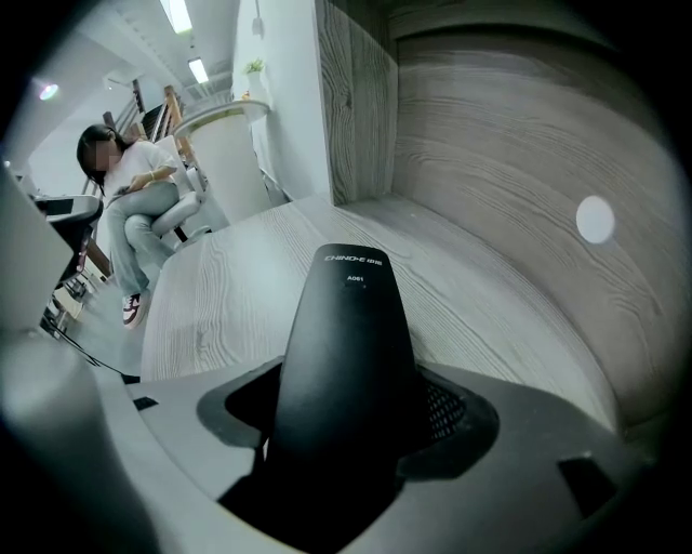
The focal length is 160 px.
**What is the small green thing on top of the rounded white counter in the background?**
A potted plant

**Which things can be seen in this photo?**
Seated person, chair, potted plant, ceiling lights, black device, wood-grain surface

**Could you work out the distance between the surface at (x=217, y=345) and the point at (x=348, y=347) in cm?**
12.6

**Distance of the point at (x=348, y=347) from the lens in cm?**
7.9

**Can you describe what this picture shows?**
A fisheye view shows a black device with white lettering over a grey wood-grain surface, with a person in a white top and jeans sitting on a chair in the room to the left.

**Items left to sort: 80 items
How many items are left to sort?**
80 items

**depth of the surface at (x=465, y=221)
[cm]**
20.7

